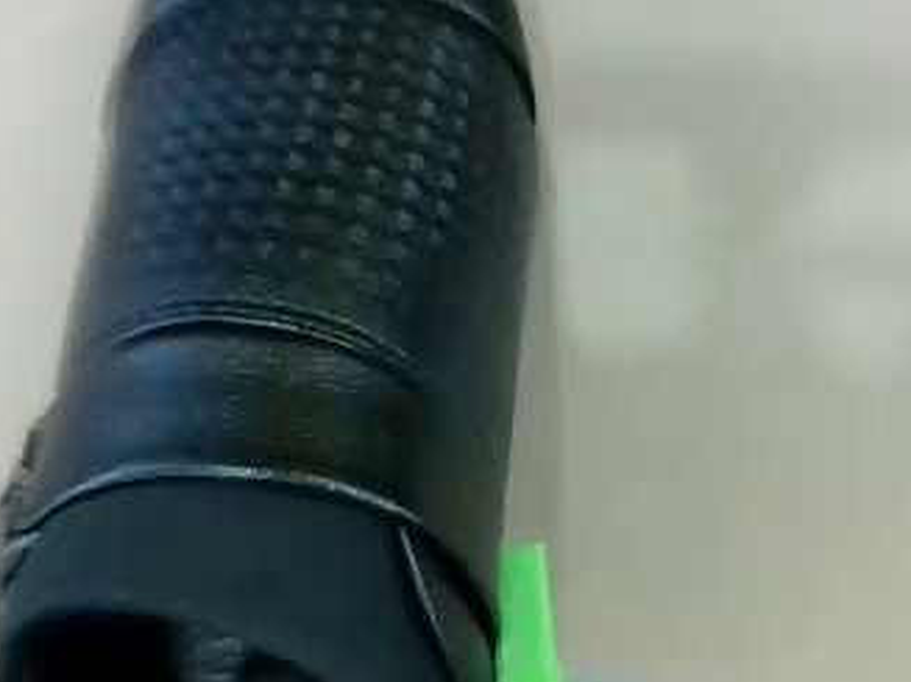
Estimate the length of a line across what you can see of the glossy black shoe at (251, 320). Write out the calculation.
Physical size ≈ 6.3 cm
Opposite edges: (75, 304), (516, 345)
Apparent size = √((516 - 75)² + (345 - 304)²) = 443 px
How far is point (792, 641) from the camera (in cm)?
20.7
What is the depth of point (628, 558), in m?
0.21
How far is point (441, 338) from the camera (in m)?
0.13
